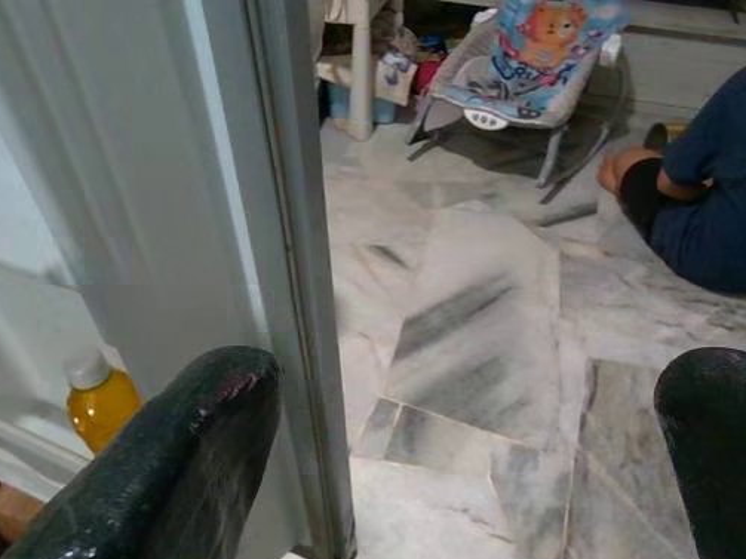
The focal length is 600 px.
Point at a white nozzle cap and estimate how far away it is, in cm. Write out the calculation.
Pixel: (88, 369)
Edge pixels: (78, 352), (95, 386)
Size in pixels = sqrt((95 - 78)^2 + (386 - 352)^2) = 38 px
Real size ≈ 2.5 cm
Depth = focal length * real size / size in pixels = 600 * 2.5 / 38 = 39.5 cm
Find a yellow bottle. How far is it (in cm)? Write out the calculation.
Pixel: (101, 401)
Edge pixels: (70, 419), (119, 370)
Size in pixels = sqrt((119 - 70)^2 + (419 - 370)^2) = 69 px
Real size ≈ 4.6 cm
Depth = focal length * real size / size in pixels = 600 * 4.6 / 69 = 40.0 cm
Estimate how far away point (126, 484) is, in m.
0.065
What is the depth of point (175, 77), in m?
0.273
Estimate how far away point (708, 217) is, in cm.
123.7
